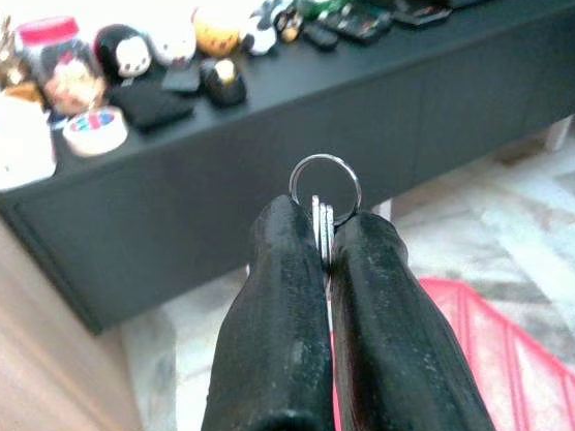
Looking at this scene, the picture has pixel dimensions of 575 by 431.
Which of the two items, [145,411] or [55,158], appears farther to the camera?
[145,411]

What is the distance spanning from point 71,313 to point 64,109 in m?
0.376

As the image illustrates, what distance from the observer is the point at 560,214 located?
1215 millimetres

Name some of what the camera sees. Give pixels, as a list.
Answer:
- steel key ring (326,183)

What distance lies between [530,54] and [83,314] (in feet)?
3.662

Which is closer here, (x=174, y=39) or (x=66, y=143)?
(x=66, y=143)

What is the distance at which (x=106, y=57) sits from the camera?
2.834ft

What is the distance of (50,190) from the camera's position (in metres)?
0.626

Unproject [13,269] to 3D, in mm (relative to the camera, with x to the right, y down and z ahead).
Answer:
(-389, 76, 596)

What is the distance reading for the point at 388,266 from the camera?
0.070 m

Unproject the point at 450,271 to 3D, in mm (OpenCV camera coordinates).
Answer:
(434, 148, 1112)

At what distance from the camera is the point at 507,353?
46.2cm

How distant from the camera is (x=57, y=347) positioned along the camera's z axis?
2.071 ft

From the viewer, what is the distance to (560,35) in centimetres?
97.0

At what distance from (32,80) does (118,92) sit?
0.589 feet

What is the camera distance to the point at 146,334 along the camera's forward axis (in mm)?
1072

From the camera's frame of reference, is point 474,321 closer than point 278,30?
Yes

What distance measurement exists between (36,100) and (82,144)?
231mm
